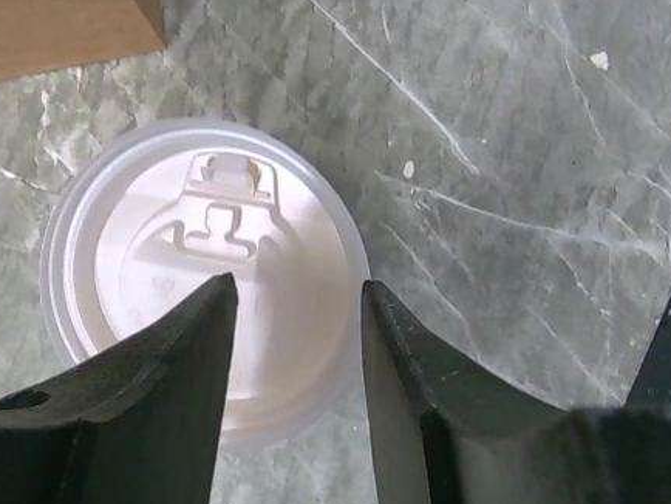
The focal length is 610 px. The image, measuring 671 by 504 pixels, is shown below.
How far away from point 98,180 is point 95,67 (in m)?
0.154

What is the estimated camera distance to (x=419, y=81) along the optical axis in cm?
28.9

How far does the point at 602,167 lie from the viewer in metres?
0.285

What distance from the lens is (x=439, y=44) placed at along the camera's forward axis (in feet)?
0.950

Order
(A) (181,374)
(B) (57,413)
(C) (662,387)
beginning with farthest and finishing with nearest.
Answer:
(C) (662,387) > (A) (181,374) > (B) (57,413)

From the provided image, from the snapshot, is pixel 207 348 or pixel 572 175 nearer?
pixel 207 348

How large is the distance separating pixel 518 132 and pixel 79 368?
0.245 meters

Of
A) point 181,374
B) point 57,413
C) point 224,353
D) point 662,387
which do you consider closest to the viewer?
point 57,413

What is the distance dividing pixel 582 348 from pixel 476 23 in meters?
0.161

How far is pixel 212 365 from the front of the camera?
123 millimetres

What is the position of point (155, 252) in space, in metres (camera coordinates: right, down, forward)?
(-0.052, 0.000, 0.173)

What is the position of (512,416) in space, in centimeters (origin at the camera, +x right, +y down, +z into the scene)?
(2.1, 1.9, 7.3)

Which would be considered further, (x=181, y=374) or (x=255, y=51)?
(x=255, y=51)

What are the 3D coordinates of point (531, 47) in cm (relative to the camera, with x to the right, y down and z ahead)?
(9.4, -9.9, 28.9)

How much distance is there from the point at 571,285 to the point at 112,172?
210 millimetres

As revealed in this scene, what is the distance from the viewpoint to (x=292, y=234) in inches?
6.68

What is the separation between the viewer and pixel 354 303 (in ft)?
0.564

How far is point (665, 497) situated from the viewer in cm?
3.2

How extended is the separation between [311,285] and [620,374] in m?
0.181

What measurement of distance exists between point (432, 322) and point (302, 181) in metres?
0.137

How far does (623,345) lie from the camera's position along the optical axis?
281mm

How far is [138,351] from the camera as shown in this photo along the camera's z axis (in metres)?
0.097
